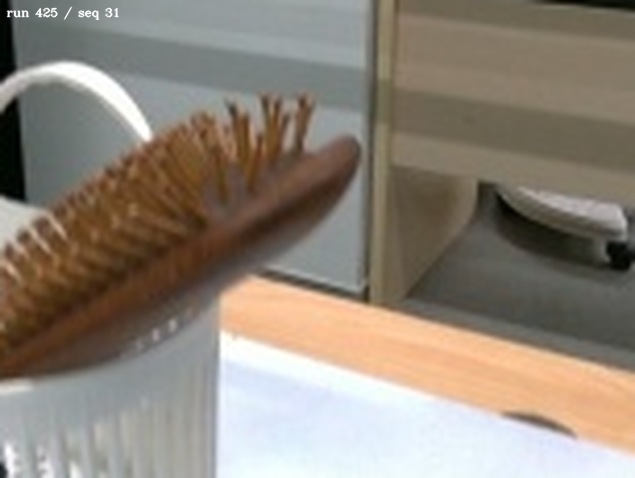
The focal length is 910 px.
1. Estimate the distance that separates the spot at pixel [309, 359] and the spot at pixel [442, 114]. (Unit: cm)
109 centimetres.
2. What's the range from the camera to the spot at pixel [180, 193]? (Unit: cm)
22 centimetres.
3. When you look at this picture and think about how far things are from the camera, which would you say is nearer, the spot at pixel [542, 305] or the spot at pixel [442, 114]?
The spot at pixel [442, 114].
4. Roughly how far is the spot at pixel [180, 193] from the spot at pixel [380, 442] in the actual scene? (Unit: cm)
19 centimetres.
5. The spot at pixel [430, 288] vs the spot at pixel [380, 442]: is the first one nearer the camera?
No.
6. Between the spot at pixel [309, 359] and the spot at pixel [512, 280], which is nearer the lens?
The spot at pixel [309, 359].
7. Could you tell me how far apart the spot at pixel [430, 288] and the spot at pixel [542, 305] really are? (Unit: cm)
22 centimetres.
